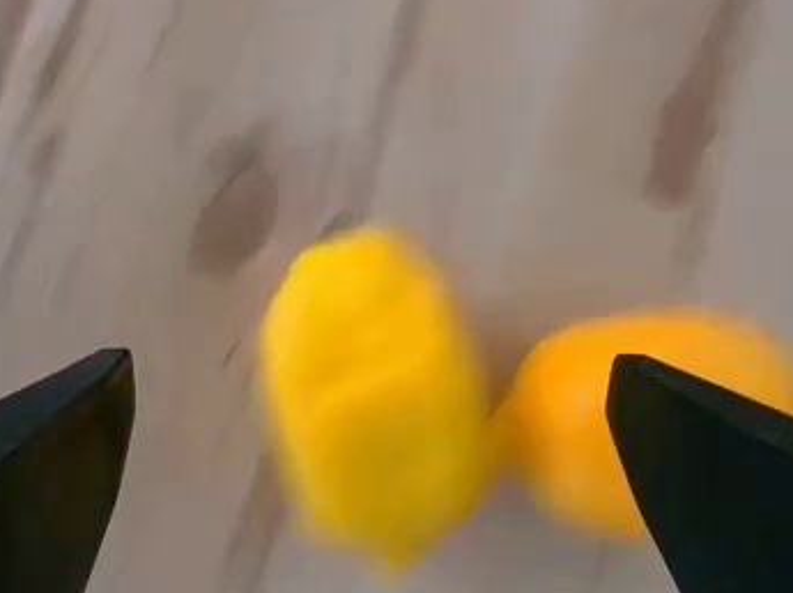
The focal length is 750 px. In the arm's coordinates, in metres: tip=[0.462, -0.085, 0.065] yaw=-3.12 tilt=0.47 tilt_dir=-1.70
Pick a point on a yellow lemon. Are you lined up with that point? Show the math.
Yellow lemon: at (373, 378)
Where the gripper would land: (363, 380)
Gap right in the image ≈ 0.002 m
Gap up in the image ≈ 0.001 m
Image right, in the arm's axes = (cos(yaw), sin(yaw)) = (cos(-3.12), sin(-3.12)) = (-1.000, -0.022)
Image up, in the arm's axes = (-sin(yaw), cos(yaw)) = (0.022, -1.000)
Move = gap right × image right + gap up × image up = 0.002 × (-1.000, -0.022) + 0.001 × (0.022, -1.000) = (-0.002, -0.001) m
New position = tip + move = (0.462, -0.085) + (-0.002, -0.001) = (0.460, -0.086) m
Distance to move = √((-0.002)² + (-0.001)²) = 0.002 m
Lined up (within 0.02 m)? 0.002 < 0.02, so yes
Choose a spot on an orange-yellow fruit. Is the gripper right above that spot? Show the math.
Orange-yellow fruit: at (706, 343)
Where the gripper would land: (363, 380)
Gap right in the image ≈ 0.070 m
Gap up in the image ≈ 0.006 m
Image right, in the arm's axes = (cos(yaw), sin(yaw)) = (cos(-3.12), sin(-3.12)) = (-1.000, -0.022)
Image up, in the arm's axes = (-sin(yaw), cos(yaw)) = (0.022, -1.000)
Move = gap right × image right + gap up × image up = 0.070 × (-1.000, -0.022) + 0.006 × (0.022, -1.000) = (-0.070, -0.008) m
New position = tip + move = (0.462, -0.085) + (-0.070, -0.008) = (0.392, -0.093) m
Distance to move = √((-0.070)² + (-0.008)²) = 0.070 m
Lined up (within 0.02 m)? 0.070 ≥ 0.02, so no
